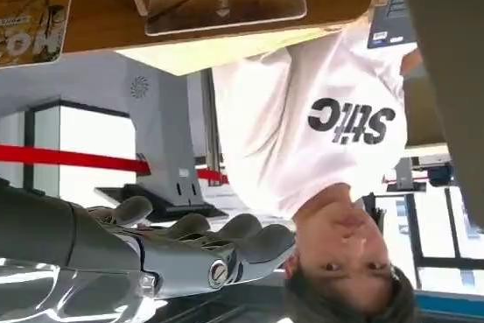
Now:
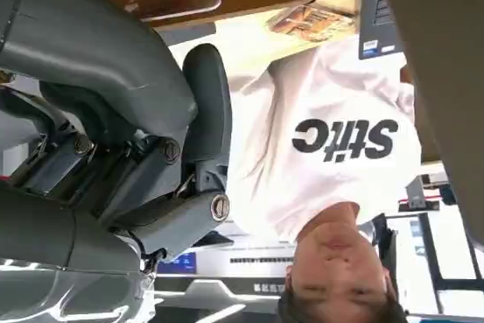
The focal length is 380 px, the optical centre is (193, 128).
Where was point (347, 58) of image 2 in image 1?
[360, 44]
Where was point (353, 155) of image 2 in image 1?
[354, 139]
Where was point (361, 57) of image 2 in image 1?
[369, 46]
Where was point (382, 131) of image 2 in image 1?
[381, 119]
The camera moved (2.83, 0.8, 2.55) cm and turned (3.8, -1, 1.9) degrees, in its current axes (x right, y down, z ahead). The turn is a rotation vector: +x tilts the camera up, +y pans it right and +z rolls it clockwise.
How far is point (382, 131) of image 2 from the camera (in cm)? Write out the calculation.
In image 1: (381, 119)
Lens distortion: small
With the camera's turn undone = (381, 119) rotated by (-3.8, 1, -1.9) degrees = (389, 138)
Shift in x = 389 - 382 = 7 px, too small to triangulate
Depth by eye ≈ 61.6 cm
